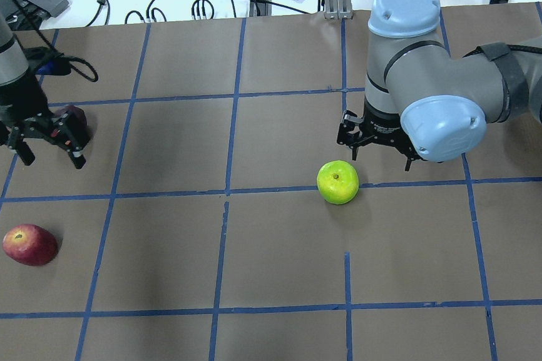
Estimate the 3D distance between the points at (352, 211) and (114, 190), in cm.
49.7
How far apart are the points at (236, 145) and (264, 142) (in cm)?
6.1
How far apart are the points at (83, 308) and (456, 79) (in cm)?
76.4
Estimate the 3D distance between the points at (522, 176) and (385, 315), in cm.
38.9
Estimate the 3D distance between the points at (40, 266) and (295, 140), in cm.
55.3
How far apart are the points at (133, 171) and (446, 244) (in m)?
0.66
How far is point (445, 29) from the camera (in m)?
1.04
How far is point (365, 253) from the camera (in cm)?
82.9
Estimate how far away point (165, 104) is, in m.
0.99
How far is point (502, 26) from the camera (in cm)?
103.5
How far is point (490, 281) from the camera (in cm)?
79.5
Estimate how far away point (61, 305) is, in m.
0.81
